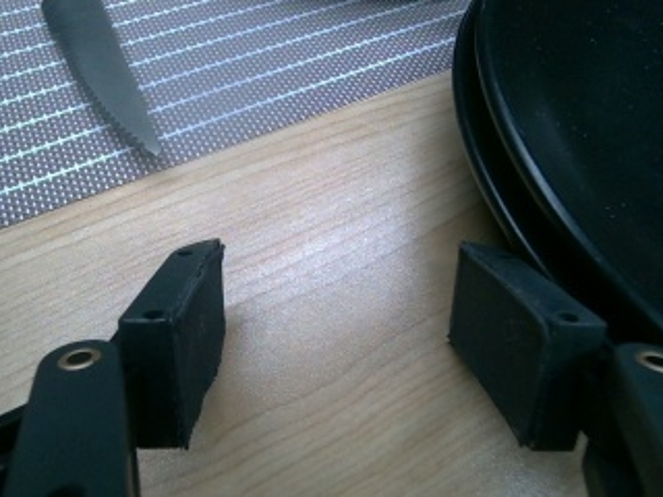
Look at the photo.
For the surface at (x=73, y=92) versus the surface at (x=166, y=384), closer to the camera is the surface at (x=166, y=384).
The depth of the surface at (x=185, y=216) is five inches.
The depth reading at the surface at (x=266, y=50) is six inches.
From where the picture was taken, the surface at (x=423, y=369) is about four inches away.
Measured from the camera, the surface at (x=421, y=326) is four inches away.
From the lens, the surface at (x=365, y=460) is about four inches away.
